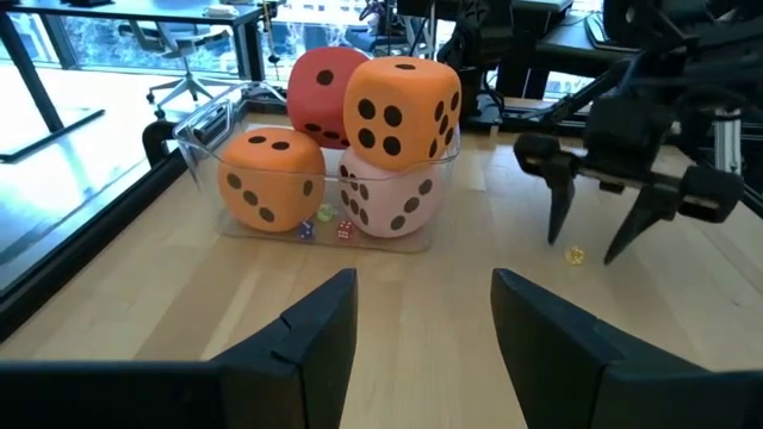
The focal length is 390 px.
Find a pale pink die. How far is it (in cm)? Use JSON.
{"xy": [388, 196], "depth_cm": 35.4}
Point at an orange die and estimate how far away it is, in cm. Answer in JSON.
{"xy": [401, 110], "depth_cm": 30.5}
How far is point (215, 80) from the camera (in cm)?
309.5
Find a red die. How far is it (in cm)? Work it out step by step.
Pixel: (318, 92)
Endpoints: (312, 137), (335, 47)
Apparent span = √((335 - 312)² + (137 - 47)²) = 93 px
Real span ≈ 9.2 cm
Distance from the camera = focal length · real span / apparent span = 390 · 9.2 / 93 = 38.6 cm
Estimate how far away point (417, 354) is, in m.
0.279
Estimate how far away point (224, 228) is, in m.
0.385
